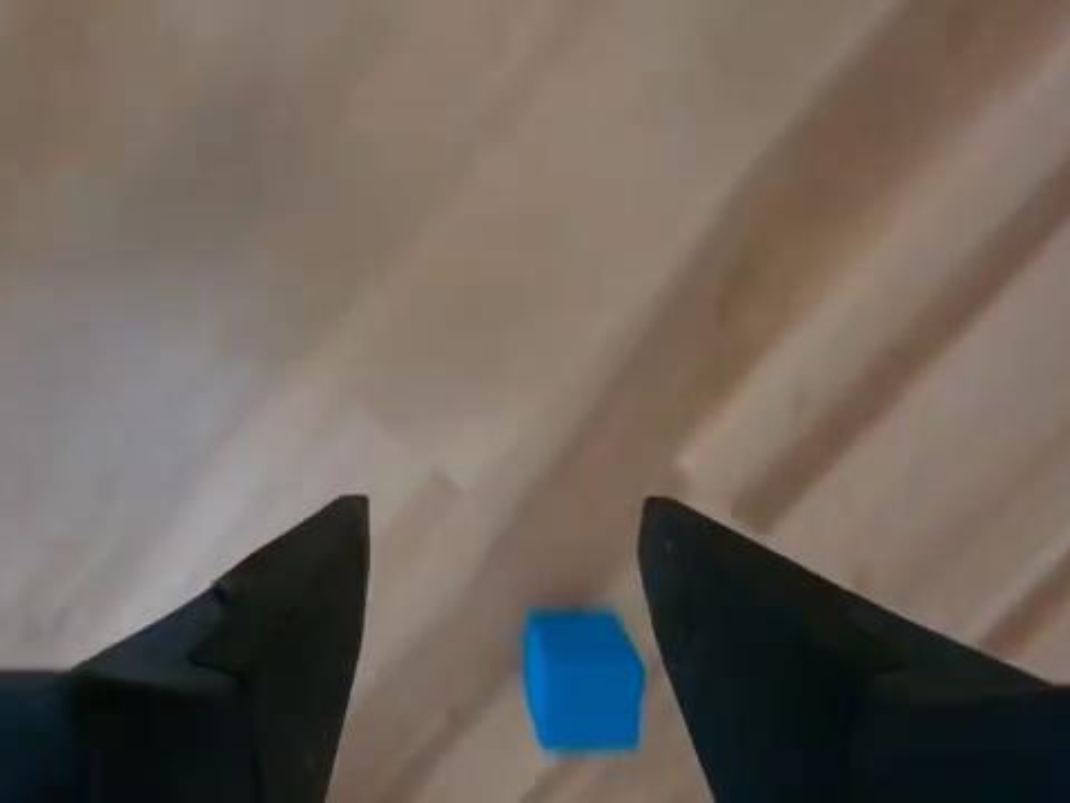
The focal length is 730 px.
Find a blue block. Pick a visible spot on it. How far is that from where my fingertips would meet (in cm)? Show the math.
Where the fingertips would meet: at (518, 534), depth ≈ 11.0 cm
Blue block: at (582, 659), depth ≈ 21.6 cm
Forward = object depth − fingertip depth = 21.6 − 11.0 = 10.6 cm
Right of the fingertips ≈ 2.9 cm
Down from the fingertips ≈ 5.6 cm
Total distance = √(forward² + right² + down²) = √(10.6² + 2.9² + 5.6²) = 12.3 cm
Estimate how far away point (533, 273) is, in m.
0.21
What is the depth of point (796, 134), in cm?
21.1
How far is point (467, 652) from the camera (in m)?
0.24
